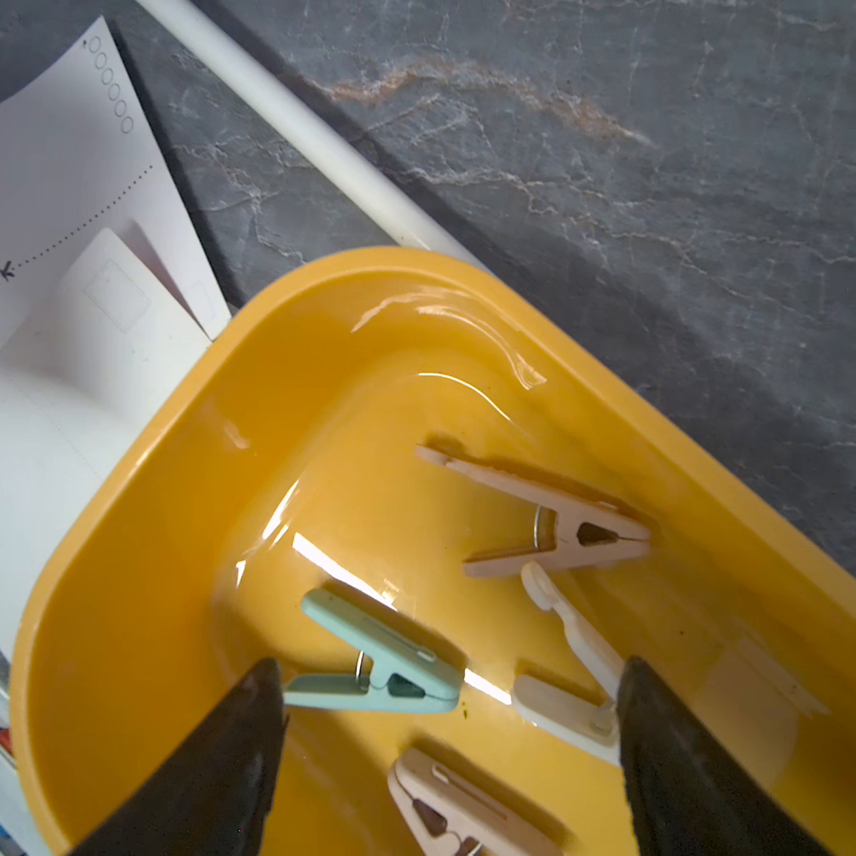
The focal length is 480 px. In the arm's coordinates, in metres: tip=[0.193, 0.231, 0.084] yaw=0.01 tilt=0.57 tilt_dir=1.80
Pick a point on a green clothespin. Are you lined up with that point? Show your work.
Green clothespin: at (410, 685)
Going straight down, the gripper lands at: (476, 596)
Gap right in the picture: about -0.021 m
Gap up in the picture: about -0.027 m
Picture right, in the arm's axes = (cos(yaw), sin(yaw)) = (cos(0.01), sin(0.01)) = (1.000, 0.010)
Picture up, in the arm's axes = (-sin(yaw), cos(yaw)) = (-0.010, 1.000)
Move = gap right * picture right + gap up * picture up = -0.021 * (1.000, 0.010) + (-0.027) * (-0.010, 1.000) = (-0.021, -0.027) m
Goal = tip + move = (0.193, 0.231) + (-0.021, -0.027) = (0.172, 0.204) m
Distance to move = sqrt((-0.021)^2 + (-0.027)^2) = 0.034 m
Lined up (within 0.02 m)? 0.034 >= 0.02, so no
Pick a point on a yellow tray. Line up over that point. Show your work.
Yellow tray: at (267, 491)
Going straight down, the gripper lands at: (476, 596)
Gap right in the picture: about -0.074 m
Gap up in the picture: about 0.033 m
Picture right, in the arm's axes = (cos(yaw), sin(yaw)) = (cos(0.01), sin(0.01)) = (1.000, 0.010)
Picture up, in the arm's axes = (-sin(yaw), cos(yaw)) = (-0.010, 1.000)
Move = gap right * picture right + gap up * picture up = -0.074 * (1.000, 0.010) + 0.033 * (-0.010, 1.000) = (-0.074, 0.032) m
Goal = tip + move = (0.193, 0.231) + (-0.074, 0.032) = (0.119, 0.263) m
Distance to move = sqrt((-0.074)^2 + 0.032^2) = 0.081 m
Lined up before moving (within 0.02 m)? 0.081 >= 0.02, so no
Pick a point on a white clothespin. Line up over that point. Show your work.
White clothespin: at (458, 822)
Going straight down, the gripper lands at: (476, 596)
Gap right in the picture: about -0.006 m
Gap up in the picture: about -0.062 m
Picture right, in the arm's axes = (cos(yaw), sin(yaw)) = (cos(0.01), sin(0.01)) = (1.000, 0.010)
Picture up, in the arm's axes = (-sin(yaw), cos(yaw)) = (-0.010, 1.000)
Move = gap right * picture right + gap up * picture up = -0.006 * (1.000, 0.010) + (-0.062) * (-0.010, 1.000) = (-0.005, -0.062) m
Goal = tip + move = (0.193, 0.231) + (-0.005, -0.062) = (0.188, 0.169) m
Distance to move = sqrt((-0.005)^2 + (-0.062)^2) = 0.062 m
Lined up before moving (within 0.02 m)? 0.062 >= 0.02, so no
